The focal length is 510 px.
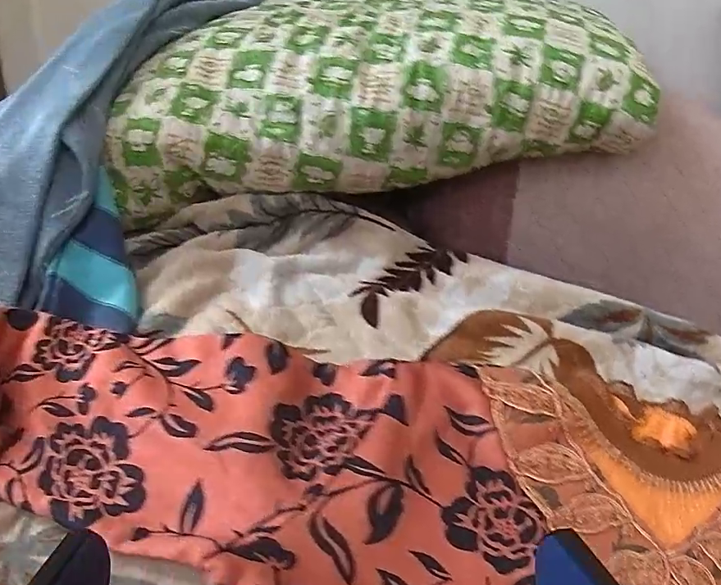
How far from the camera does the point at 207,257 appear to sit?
1.339 ft

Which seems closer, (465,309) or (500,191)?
(465,309)

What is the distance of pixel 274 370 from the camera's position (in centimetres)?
31.2

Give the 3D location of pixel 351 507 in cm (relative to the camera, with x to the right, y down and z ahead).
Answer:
(-0.4, 11.0, 24.1)

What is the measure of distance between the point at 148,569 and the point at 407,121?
1.195ft

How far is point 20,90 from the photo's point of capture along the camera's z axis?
0.371 metres

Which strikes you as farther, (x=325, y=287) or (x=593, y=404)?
(x=325, y=287)

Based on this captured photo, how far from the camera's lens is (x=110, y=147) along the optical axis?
1.264ft

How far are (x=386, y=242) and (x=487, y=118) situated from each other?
143mm

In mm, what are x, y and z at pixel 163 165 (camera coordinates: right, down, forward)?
(-162, -113, 395)

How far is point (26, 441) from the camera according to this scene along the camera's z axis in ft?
0.837

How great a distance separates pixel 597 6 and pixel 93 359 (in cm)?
76.5

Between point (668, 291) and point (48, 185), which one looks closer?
point (48, 185)

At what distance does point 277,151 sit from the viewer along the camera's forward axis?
1.317ft

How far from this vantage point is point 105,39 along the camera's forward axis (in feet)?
1.291

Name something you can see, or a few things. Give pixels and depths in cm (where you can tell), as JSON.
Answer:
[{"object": "floral blanket", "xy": [280, 268], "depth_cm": 41.5}, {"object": "mauve cushion", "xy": [650, 219], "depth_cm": 44.4}, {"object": "lace collar", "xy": [650, 505]}, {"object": "green checked pillow", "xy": [371, 88], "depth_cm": 39.3}]

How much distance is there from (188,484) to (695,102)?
79.5 cm

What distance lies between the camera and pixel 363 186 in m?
0.434
